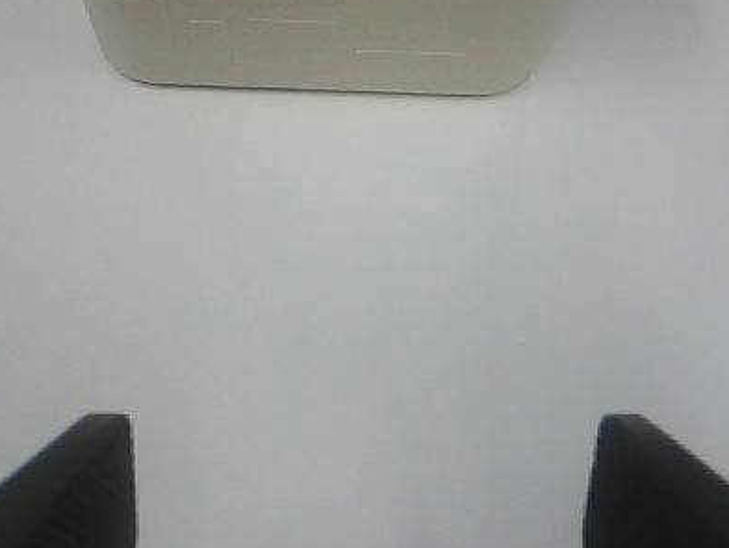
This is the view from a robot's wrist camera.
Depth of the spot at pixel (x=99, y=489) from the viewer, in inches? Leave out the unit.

4.1

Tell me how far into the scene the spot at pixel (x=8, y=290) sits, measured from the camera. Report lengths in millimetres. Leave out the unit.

361

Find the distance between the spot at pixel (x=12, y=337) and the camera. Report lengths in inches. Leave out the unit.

13.8

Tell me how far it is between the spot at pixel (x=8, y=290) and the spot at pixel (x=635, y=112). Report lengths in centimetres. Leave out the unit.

28.1

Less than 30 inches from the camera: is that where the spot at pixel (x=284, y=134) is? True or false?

true

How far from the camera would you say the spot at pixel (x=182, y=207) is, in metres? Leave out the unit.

0.385

